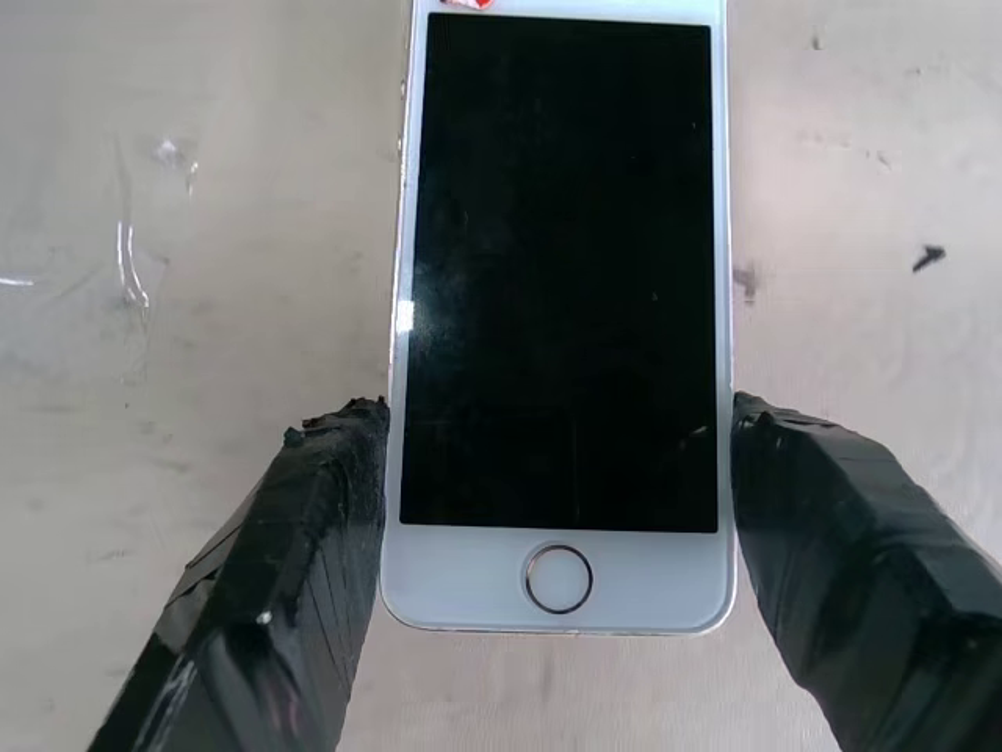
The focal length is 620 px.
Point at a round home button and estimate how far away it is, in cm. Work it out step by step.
Position in the image: (561, 577)
Edges: (533, 554), (583, 604)
Apparent span = √((583 − 533)² + (604 − 554)²) = 71 px
Real span ≈ 1.1 cm
Depth = focal length × real span / apparent span = 620 × 1.1 / 71 = 9.6 cm
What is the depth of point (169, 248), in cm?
11.6
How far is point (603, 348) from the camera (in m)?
0.099
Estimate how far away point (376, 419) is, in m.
0.095
